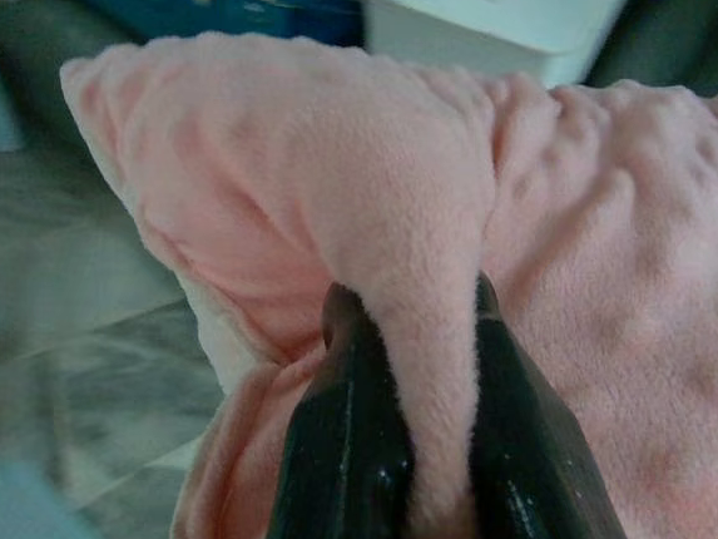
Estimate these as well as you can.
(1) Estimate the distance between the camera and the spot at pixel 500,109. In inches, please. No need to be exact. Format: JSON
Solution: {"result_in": 5}
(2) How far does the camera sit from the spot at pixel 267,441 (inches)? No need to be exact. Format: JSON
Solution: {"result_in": 4}
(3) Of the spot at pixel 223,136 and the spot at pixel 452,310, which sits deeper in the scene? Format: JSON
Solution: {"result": "spot at pixel 223,136"}
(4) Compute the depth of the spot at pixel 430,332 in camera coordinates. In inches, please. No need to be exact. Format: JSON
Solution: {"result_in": 2}
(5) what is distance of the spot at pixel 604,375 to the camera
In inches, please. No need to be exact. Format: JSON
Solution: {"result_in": 4}
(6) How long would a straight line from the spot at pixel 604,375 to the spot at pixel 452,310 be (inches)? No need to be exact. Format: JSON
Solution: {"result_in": 2}
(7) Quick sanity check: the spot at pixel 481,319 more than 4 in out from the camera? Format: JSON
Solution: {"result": false}
